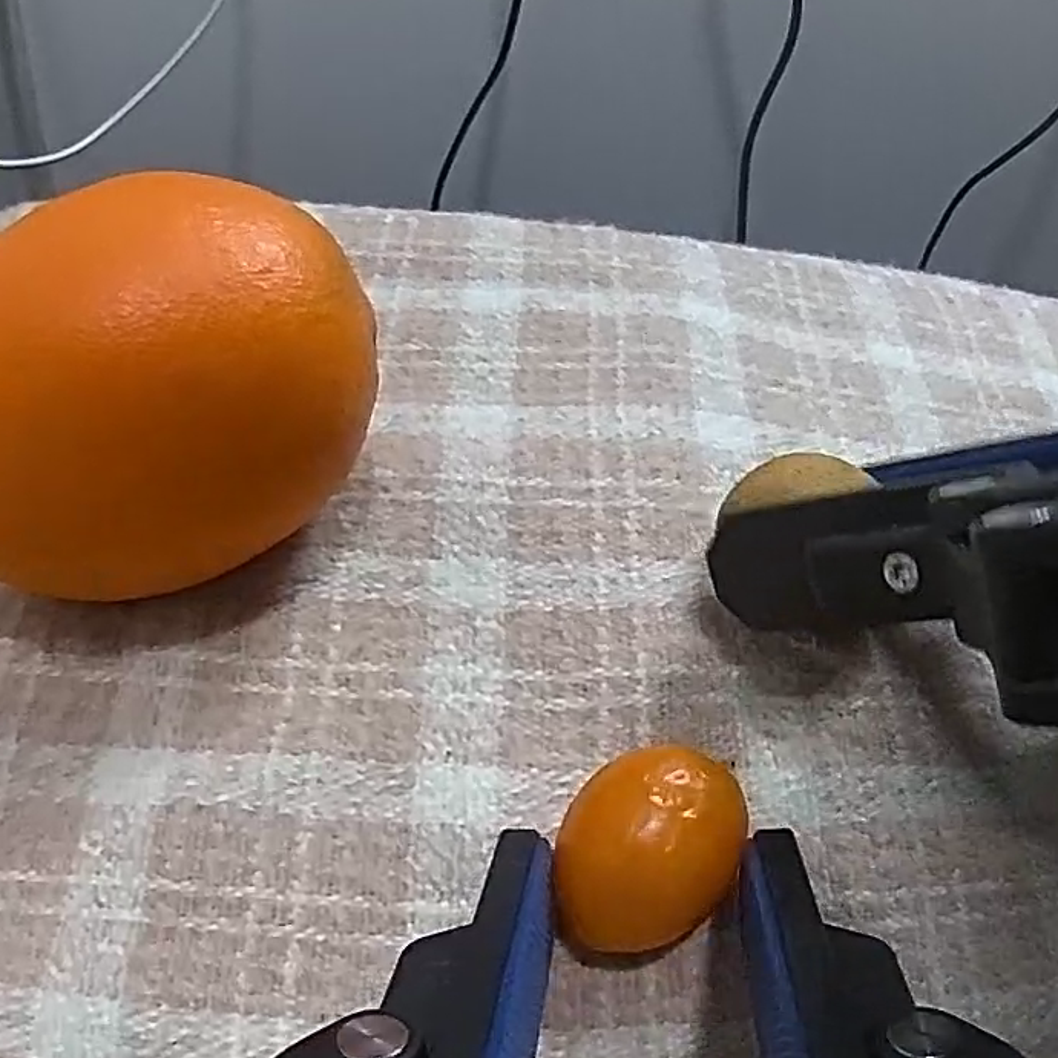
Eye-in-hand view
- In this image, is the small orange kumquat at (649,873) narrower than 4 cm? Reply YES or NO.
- YES.
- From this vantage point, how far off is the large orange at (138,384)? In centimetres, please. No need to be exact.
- About 11 cm.
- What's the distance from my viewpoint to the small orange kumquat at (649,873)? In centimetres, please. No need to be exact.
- About 11 cm.
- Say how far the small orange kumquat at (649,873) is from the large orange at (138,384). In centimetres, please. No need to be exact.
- About 9 cm.
